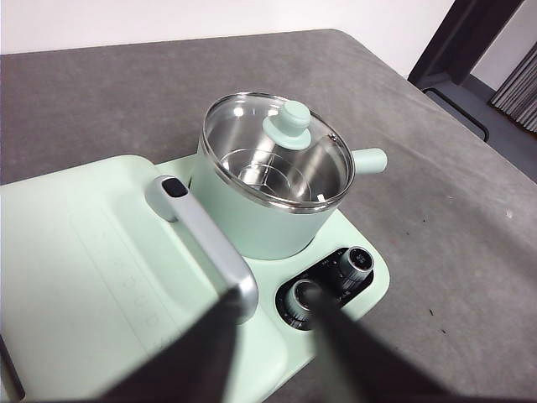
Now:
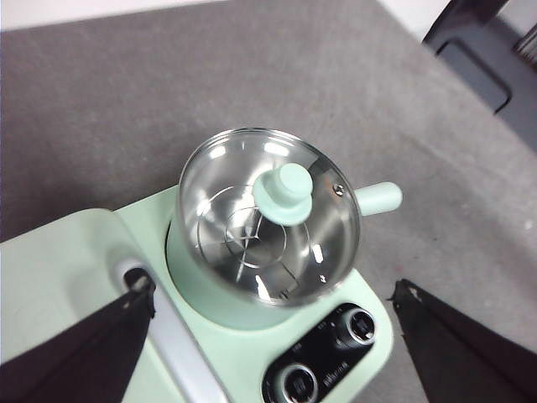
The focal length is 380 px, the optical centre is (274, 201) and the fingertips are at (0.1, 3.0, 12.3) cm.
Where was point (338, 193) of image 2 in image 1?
[332, 139]
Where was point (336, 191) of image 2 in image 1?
[330, 138]
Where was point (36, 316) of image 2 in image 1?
[87, 219]
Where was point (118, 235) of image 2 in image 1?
[152, 172]
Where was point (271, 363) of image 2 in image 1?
[282, 285]
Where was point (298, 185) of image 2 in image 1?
[300, 112]
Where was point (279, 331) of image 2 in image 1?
[288, 262]
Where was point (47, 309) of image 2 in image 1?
[96, 215]
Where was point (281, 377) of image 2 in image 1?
[291, 289]
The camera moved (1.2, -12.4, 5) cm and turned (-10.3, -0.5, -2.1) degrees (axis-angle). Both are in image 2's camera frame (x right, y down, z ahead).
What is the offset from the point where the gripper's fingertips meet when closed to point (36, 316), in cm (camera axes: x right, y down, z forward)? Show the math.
Match in image 1: (87, 219)
Lens distortion: small
With the camera's turn undone = (87, 219) rotated by (10.3, 0.5, 2.1) degrees = (90, 144)
Shift in y = 144 - 316 = -172 px
Pixels from centre = 144 - 201 = -57 px
Depth = (focal length × move down - pixels from centre × move ahead) / shift = (380 × (-12.4) - (-57) × 5) / (-172) = (-4712 - (-285)) / (-172) = -4427 / (-172) = 25.7 cm
Right of the camera = (x - centre x) × depth / focal length = (36 - 274) × 25.7 / 380 = -16.1 cm
Down from the camera = (y - centre y) × depth / focal length = (316 - 201) × 25.7 / 380 = 7.8 cm
From the fingertips = (right, down, depth) - fingertips = (-16.1, 7.8, 25.7) - (0.1, 3.0, 12.3) = (-16.2, 4.8, 13.4) cm
If I closed now, would that point be between the fingertips? no
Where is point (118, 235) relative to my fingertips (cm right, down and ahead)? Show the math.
Match in image 1: (152, 172)
Lens distortion: small
With the camera's turn undone = (152, 172) rotated by (10.3, 0.5, 2.1) degrees = (154, 97)
Shift in y = 97 - 235 = -138 px
Pixels from centre = 97 - 201 = -104 px
Depth = (focal length × move down - pixels from centre × move ahead) / shift = (380 × (-12.4) - (-104) × 5) / (-138) = (-4712 - (-520)) / (-138) = -4192 / (-138) = 30.4 cm
Right of the camera = (x - centre x) × depth / focal length = (118 - 274) × 30.4 / 380 = -12.5 cm
Down from the camera = (y - centre y) × depth / focal length = (235 - 201) × 30.4 / 380 = 2.7 cm
From the fingertips = (right, down, depth) - fingertips = (-12.5, 2.7, 30.4) - (0.1, 3.0, 12.3) = (-12.6, -0.3, 18.1) cm
If I closed now, would that point be between the fingertips? no
